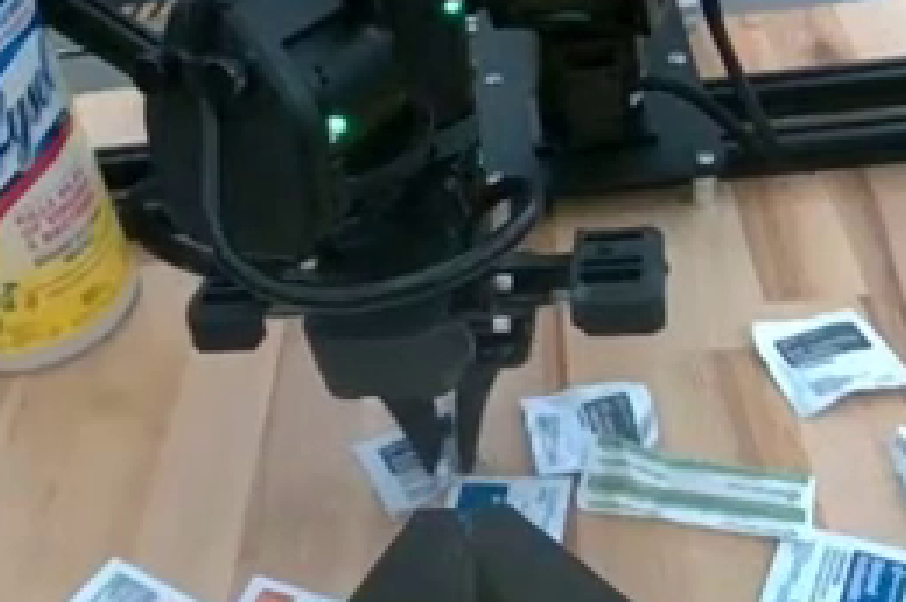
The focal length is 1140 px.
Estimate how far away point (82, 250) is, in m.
0.552
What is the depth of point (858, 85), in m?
0.605
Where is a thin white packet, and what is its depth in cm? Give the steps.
Pixel: (830, 358)
Edges: (770, 373), (884, 339)
Size in pixels = √((884 - 770)² + (373 - 339)²) = 119 px
Physical size ≈ 5.2 cm
Depth = focal length × physical size / size in pixels = 1140 × 5.2 / 119 = 49.8 cm
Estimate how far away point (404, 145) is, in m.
0.343
